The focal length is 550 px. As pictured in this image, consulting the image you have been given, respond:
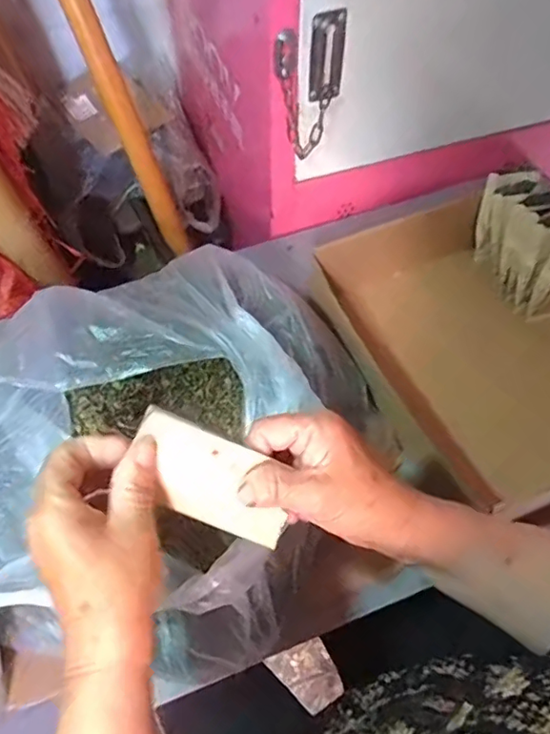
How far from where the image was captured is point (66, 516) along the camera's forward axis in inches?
10.53

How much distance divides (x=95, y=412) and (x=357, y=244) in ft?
1.259

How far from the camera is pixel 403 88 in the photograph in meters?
0.925

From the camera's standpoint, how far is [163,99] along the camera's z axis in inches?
41.04

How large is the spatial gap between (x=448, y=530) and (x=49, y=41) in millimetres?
1066

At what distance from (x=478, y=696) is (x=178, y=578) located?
205 millimetres

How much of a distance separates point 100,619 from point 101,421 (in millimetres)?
219

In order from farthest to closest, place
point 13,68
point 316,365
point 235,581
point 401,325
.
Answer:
point 13,68 → point 401,325 → point 316,365 → point 235,581

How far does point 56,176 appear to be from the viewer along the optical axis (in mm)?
1029

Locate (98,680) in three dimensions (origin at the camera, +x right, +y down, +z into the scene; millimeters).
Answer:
(-83, 147, 247)

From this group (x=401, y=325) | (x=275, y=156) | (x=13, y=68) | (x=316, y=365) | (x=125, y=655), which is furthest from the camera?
(x=13, y=68)

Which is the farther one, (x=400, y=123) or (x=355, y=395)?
(x=400, y=123)

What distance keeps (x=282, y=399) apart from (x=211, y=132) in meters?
0.675

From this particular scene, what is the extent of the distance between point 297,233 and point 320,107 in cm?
15.0

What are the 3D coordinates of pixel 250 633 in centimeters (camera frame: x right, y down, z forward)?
(-1.8, 19.4, 39.1)

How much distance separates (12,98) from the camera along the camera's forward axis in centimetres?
82.5

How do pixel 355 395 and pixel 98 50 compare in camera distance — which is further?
pixel 98 50

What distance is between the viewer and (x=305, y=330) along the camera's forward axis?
0.516m

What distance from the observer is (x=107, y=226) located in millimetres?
948

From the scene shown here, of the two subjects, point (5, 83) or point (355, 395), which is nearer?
point (355, 395)

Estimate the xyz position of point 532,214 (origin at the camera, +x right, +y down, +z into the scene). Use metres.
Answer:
(0.263, -0.155, 0.594)

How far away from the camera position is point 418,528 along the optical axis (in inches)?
12.74

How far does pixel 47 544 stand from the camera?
0.263 meters
